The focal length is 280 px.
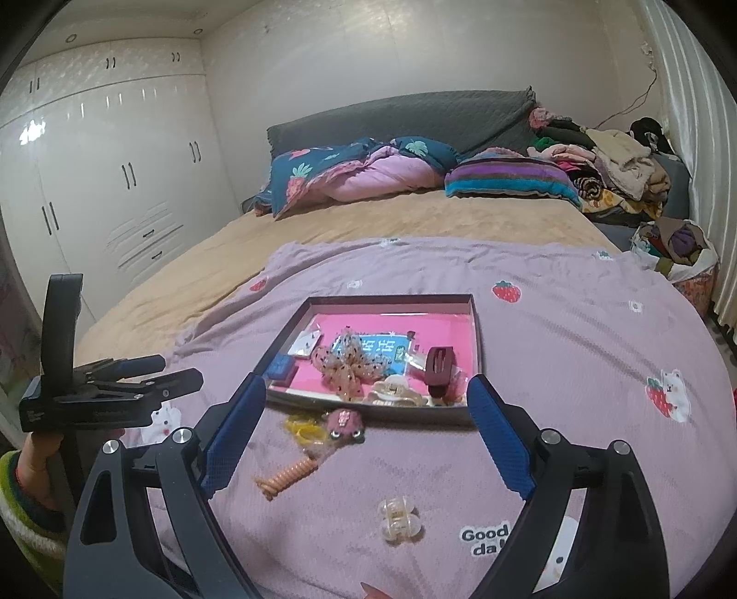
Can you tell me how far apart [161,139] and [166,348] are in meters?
2.378

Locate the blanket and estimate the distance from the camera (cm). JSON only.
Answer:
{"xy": [576, 332], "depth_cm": 35.3}

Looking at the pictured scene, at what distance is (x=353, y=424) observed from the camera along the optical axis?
0.300 meters

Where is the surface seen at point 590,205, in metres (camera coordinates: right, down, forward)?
(1.232, -0.534, 1.119)

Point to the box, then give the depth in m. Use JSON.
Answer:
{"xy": [477, 341], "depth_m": 0.364}

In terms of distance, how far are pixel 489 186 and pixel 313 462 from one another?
3.904 ft

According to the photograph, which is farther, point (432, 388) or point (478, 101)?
point (478, 101)

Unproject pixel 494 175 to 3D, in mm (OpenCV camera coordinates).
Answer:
(554, -546, 1038)

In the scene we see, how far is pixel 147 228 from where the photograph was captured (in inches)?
70.20

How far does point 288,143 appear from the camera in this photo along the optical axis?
2055 mm

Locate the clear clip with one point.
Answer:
(399, 519)

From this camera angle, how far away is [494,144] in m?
1.625

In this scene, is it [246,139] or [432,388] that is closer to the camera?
[432,388]

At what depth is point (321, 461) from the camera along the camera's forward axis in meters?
0.286

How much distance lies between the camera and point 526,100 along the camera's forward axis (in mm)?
1382

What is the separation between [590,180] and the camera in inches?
42.51

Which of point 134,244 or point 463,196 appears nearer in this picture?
point 463,196

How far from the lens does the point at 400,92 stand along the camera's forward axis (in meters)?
1.759

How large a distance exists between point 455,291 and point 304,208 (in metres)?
1.157

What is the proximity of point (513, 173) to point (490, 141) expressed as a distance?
0.884 metres
